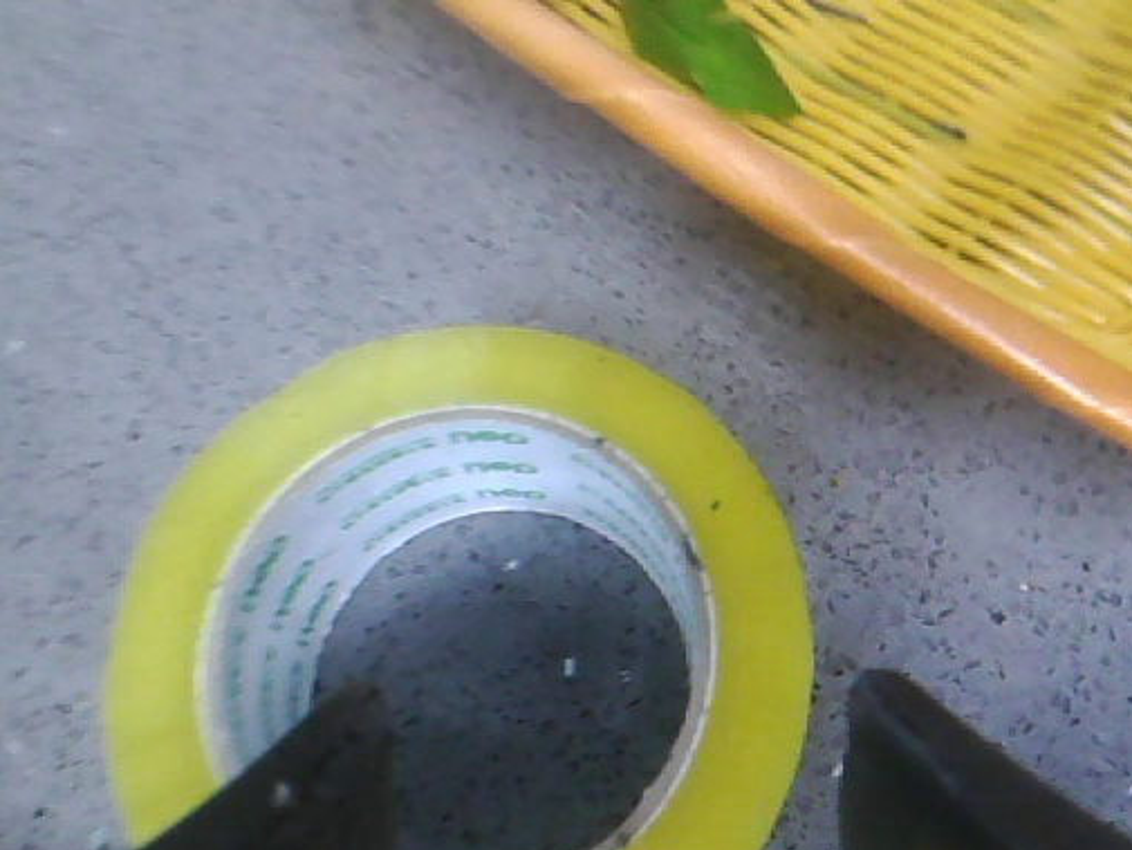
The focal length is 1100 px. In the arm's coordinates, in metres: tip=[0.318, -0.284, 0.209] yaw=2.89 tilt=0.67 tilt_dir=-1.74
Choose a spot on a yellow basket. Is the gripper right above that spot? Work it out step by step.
Yellow basket: at (1079, 185)
Going straight down, the gripper lands at: (614, 816)
Offset right in the picture ~ 0.093 m
Offset up in the picture ~ 0.129 m
Picture right, in the arm's axes = (cos(yaw), sin(yaw)) = (cos(2.89), sin(2.89)) = (-0.969, 0.249)
Picture up, in the arm's axes = (-sin(yaw), cos(yaw)) = (-0.249, -0.969)
Move = offset right * picture right + offset up * picture up = 0.093 * (-0.969, 0.249) + 0.129 * (-0.249, -0.969) = (-0.122, -0.102) m
Target = tip + move = (0.318, -0.284) + (-0.122, -0.102) = (0.196, -0.386) m
Length of the move = sqrt((-0.122)**2 + (-0.102)**2) = 0.159 m
Lined up (within 0.02 m)? 0.159 >= 0.02, so no
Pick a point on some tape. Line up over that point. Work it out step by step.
Tape: at (420, 431)
Going straight down, the gripper lands at: (614, 816)
Offset right in the picture ~ -0.033 m
Offset up in the picture ~ 0.061 m
Picture right, in the arm's axes = (cos(yaw), sin(yaw)) = (cos(2.89), sin(2.89)) = (-0.969, 0.249)
Picture up, in the arm's axes = (-sin(yaw), cos(yaw)) = (-0.249, -0.969)
Move = offset right * picture right + offset up * picture up = -0.033 * (-0.969, 0.249) + 0.061 * (-0.249, -0.969) = (0.017, -0.067) m
Target = tip + move = (0.318, -0.284) + (0.017, -0.067) = (0.335, -0.351) m
Length of the move = sqrt(0.017**2 + (-0.067)**2) = 0.069 m
Lined up to begin with (within 0.02 m)? 0.069 >= 0.02, so no
